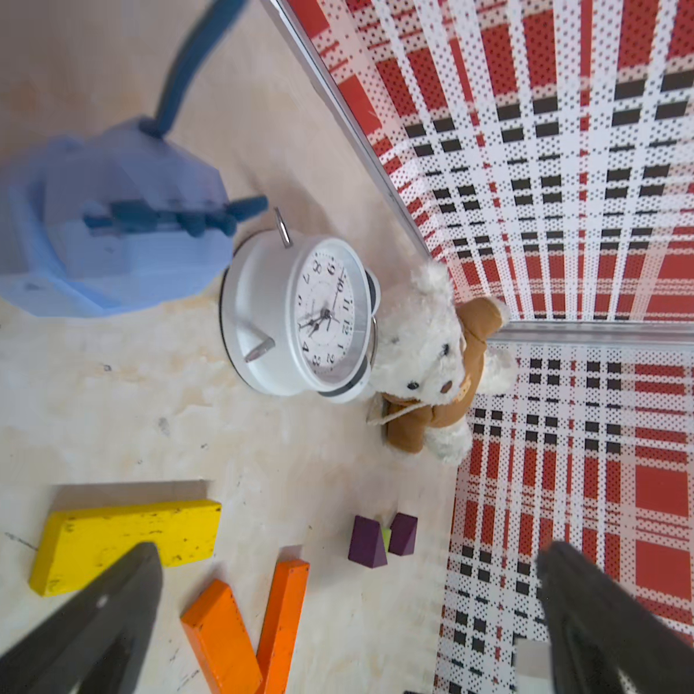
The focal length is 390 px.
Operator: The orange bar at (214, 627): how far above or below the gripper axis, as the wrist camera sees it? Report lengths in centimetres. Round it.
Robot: down by 17
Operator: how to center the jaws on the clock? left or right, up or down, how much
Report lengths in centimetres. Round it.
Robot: left by 3, up by 0
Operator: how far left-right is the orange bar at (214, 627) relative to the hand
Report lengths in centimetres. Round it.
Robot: left by 8
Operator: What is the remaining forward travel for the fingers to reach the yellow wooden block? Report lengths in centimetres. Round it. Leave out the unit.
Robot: 6
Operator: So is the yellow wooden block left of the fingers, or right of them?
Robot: left
